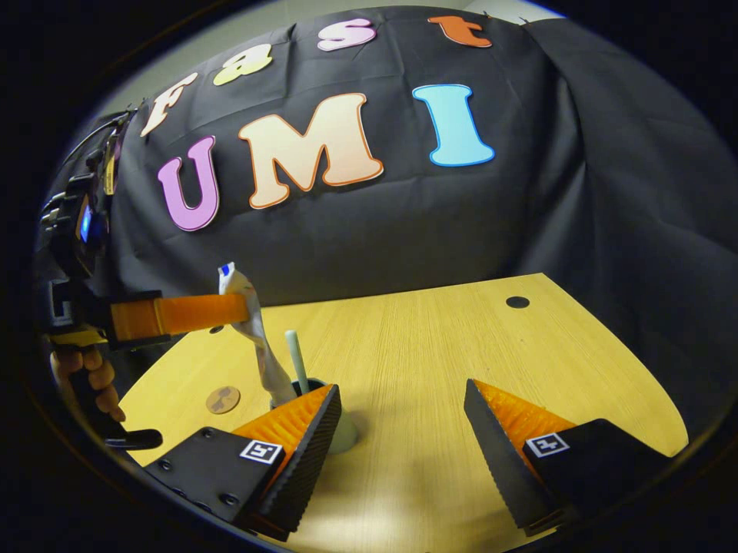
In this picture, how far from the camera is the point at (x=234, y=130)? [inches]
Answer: 20.0 inches
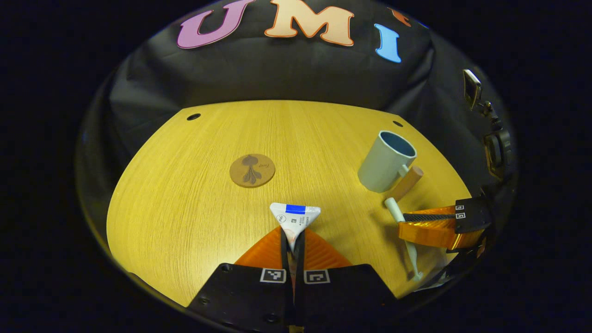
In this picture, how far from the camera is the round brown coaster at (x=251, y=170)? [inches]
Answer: 10.5 inches
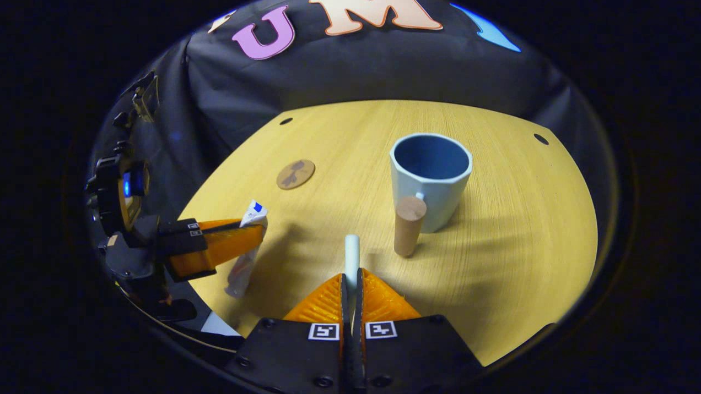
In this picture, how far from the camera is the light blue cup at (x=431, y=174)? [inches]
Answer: 8.5 inches
